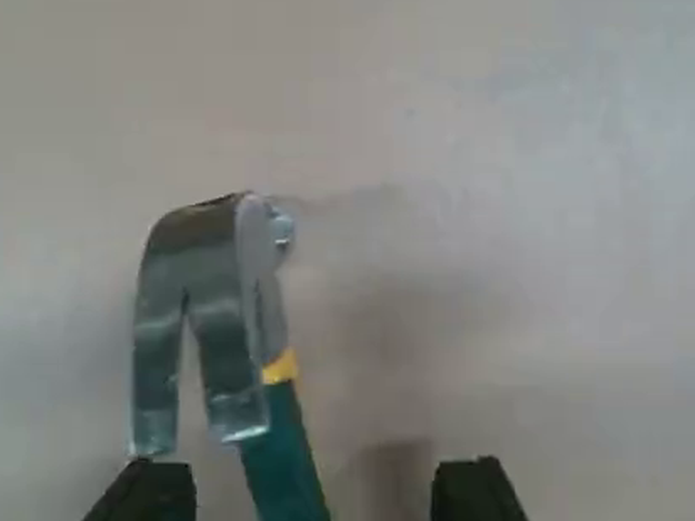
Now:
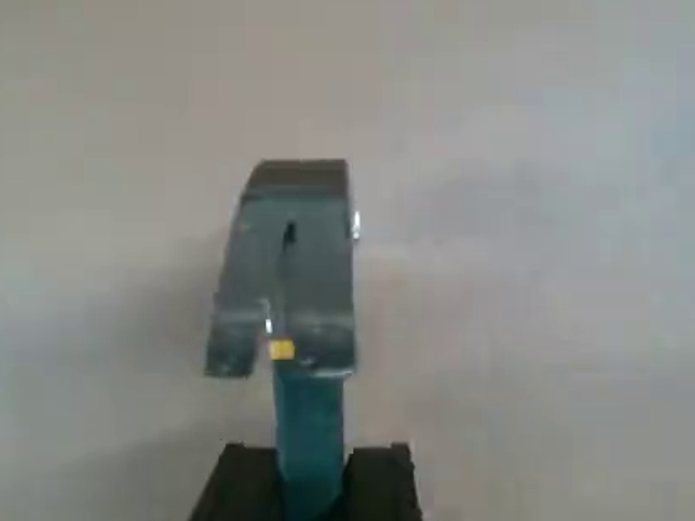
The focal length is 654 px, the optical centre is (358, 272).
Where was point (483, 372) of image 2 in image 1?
[591, 300]
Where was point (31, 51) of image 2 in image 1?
out of view
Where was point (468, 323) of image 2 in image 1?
[569, 240]
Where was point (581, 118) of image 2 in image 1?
out of view
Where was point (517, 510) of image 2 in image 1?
[642, 471]
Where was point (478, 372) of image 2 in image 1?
[585, 300]
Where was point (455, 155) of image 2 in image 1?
[542, 33]
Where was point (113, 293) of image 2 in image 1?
[130, 225]
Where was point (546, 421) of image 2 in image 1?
[672, 357]
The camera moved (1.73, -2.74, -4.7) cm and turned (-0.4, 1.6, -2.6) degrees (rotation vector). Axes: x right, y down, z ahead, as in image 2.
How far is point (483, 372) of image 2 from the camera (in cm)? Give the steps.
In image 1: (591, 300)
Lens distortion: small
With the camera's turn undone = (591, 300) rotated by (0.4, -1.6, 2.6) degrees = (569, 305)
Shift in x = 569 - 483 = 86 px
Pixels from centre = 569 - 358 = 211 px
Depth = (focal length * move right - pixels from centre * move ahead) / shift = (654 * 1.73 - 211 * (-4.7)) / 86 = (1131.42 - (-991.7)) / 86 = 2123.12 / 86 = 24.7 cm
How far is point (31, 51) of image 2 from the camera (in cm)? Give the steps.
In image 1: out of view, so can't triangulate
Depth by eye ~ 24.9 cm
